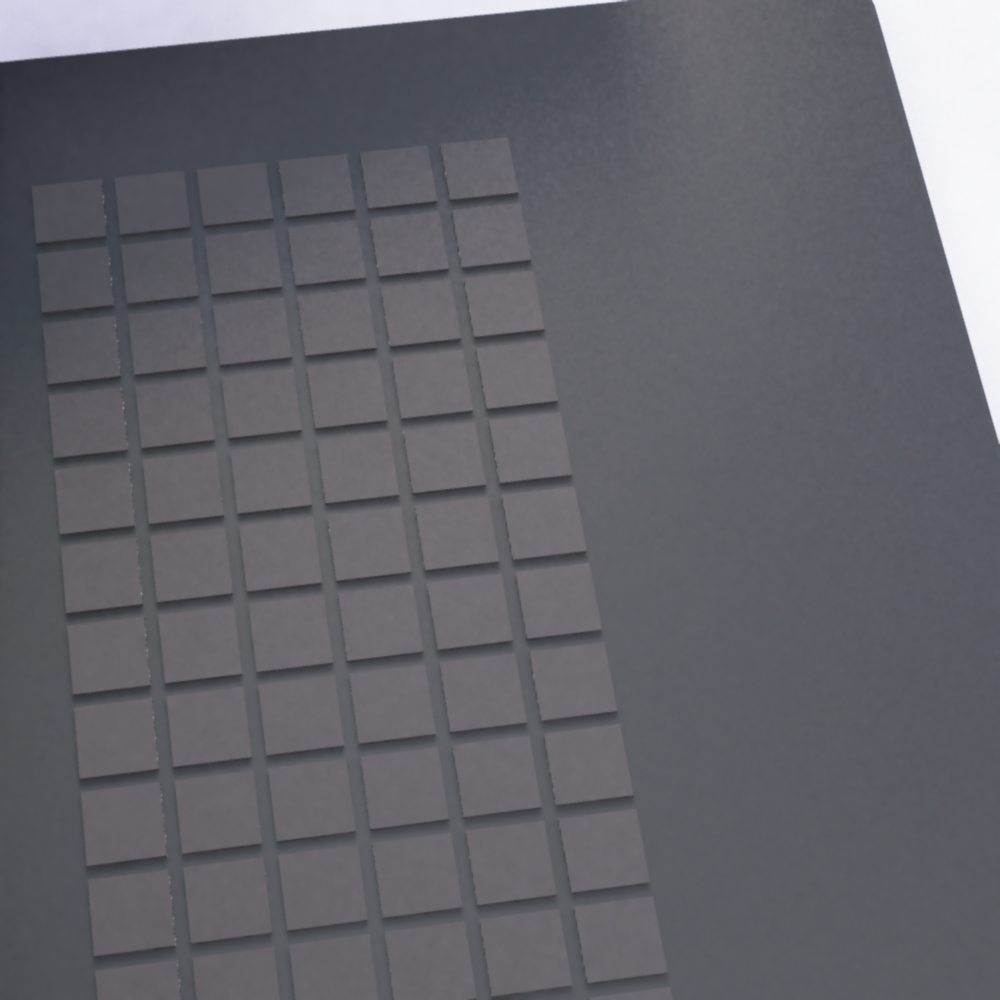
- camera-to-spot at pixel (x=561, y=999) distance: 20.2 inches
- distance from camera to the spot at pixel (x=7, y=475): 22.3 inches
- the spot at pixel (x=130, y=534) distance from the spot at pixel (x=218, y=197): 3.5 inches
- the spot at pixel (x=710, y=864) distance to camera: 20.8 inches
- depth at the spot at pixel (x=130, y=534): 22.1 inches
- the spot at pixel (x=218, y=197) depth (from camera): 23.8 inches
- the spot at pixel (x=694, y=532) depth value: 22.3 inches
